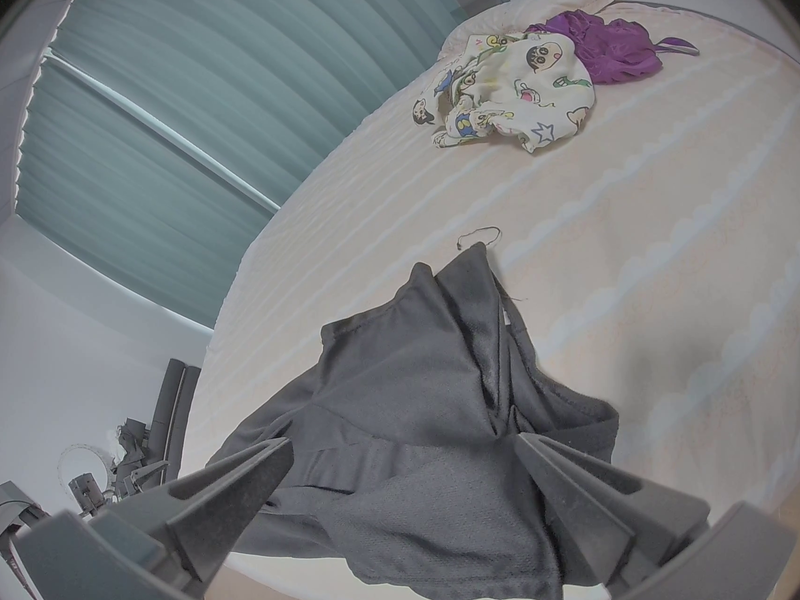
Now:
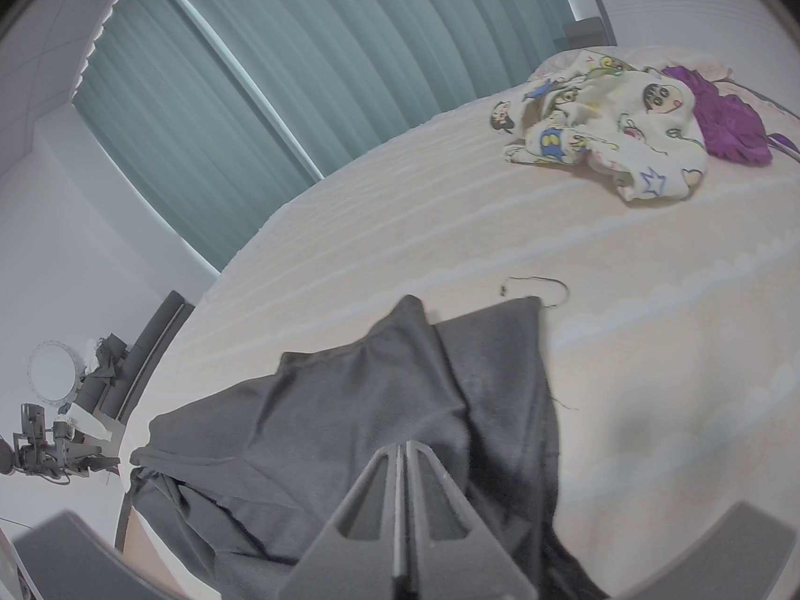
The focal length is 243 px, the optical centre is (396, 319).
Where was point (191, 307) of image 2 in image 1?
[194, 368]
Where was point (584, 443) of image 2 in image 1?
[538, 316]
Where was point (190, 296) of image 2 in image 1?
[190, 360]
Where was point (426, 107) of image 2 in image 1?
[352, 112]
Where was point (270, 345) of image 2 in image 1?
[298, 353]
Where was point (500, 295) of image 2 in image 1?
[458, 249]
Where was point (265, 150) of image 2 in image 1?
[216, 199]
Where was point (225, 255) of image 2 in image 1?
[210, 310]
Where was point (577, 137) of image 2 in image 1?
[480, 117]
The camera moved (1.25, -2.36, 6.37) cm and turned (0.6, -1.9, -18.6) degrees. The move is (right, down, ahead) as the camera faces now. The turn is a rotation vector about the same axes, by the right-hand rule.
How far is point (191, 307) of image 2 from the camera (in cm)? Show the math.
Same point in image 1: (194, 368)
Lens distortion: too large to triangulate
Depth ≈ 179.6 cm
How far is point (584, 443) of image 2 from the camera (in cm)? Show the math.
Same point in image 1: (538, 316)
Lens distortion: too large to triangulate
Depth ≈ 8.3 cm
